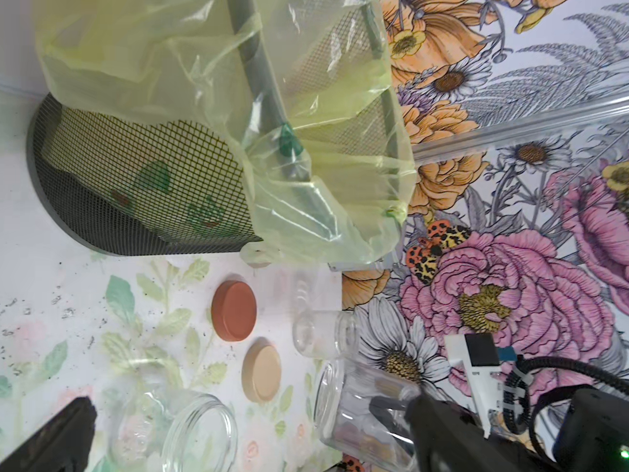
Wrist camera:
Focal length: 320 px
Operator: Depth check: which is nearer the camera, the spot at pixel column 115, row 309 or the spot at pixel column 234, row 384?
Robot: spot at pixel column 115, row 309
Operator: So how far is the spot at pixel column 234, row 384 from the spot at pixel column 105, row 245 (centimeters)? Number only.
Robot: 27.3
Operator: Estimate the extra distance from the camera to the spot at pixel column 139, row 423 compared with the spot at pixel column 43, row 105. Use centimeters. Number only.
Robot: 7.6
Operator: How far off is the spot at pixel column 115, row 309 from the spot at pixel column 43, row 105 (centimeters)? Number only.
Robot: 19.4
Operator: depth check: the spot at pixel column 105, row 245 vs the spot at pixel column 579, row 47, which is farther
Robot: spot at pixel column 579, row 47
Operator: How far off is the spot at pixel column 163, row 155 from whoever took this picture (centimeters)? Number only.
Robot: 17.7
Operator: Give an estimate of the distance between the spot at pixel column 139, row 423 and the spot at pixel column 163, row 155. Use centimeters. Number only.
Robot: 29.4
